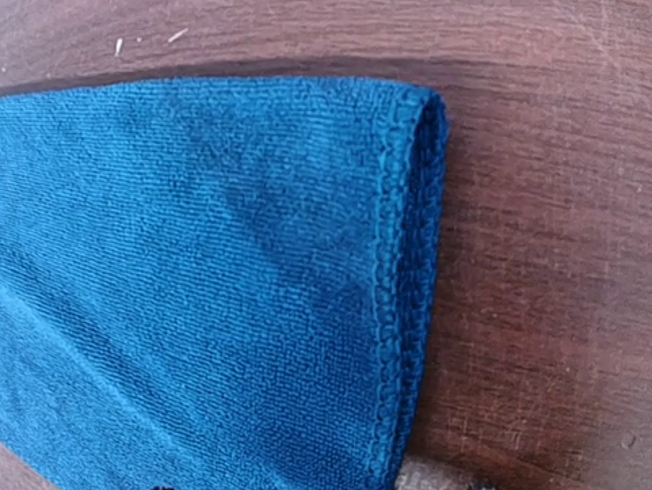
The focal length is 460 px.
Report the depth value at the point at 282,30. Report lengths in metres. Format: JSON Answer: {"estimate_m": 0.103}
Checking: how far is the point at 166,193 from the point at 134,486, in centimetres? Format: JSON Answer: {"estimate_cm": 9.1}
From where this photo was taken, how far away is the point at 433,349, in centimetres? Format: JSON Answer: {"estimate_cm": 9.4}
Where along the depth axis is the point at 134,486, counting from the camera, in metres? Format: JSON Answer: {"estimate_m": 0.120}
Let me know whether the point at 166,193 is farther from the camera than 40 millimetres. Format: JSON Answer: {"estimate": true}
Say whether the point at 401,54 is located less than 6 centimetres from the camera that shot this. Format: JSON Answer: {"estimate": false}
